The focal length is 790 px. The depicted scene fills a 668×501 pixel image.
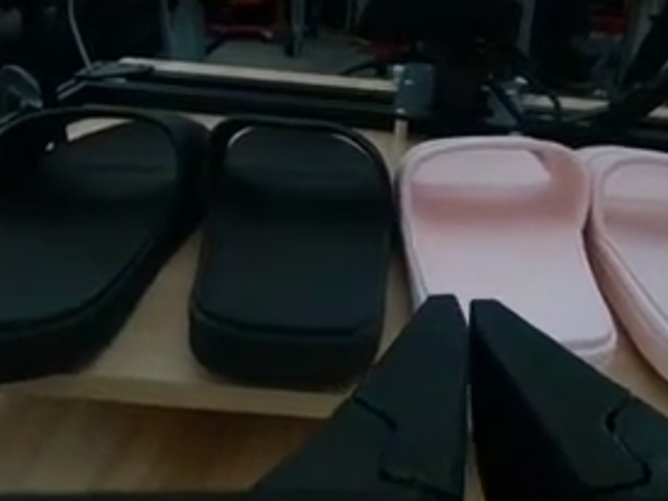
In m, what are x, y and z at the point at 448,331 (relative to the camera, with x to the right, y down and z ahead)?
(0.014, 0.010, 0.093)

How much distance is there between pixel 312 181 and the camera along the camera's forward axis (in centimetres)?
44.6

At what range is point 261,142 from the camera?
51.2 centimetres

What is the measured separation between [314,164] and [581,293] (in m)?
0.193

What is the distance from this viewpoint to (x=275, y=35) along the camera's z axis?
3.738 m

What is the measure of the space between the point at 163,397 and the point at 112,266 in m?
0.067

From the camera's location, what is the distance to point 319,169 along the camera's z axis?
46.3 cm

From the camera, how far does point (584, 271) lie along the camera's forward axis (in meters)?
0.353

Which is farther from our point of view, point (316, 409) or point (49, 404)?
point (49, 404)

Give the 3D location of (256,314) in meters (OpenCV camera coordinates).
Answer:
(-0.029, 0.024, 0.306)

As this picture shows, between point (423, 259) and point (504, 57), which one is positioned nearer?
point (423, 259)

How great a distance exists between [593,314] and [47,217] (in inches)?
10.20

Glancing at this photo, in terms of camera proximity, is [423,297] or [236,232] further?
[236,232]

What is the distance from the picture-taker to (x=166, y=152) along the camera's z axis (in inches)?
18.90

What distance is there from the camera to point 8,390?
1.027ft

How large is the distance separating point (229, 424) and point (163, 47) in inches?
95.30

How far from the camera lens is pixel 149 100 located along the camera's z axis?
0.812m

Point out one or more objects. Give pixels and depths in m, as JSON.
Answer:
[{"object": "shelf board", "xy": [173, 387], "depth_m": 0.317}]
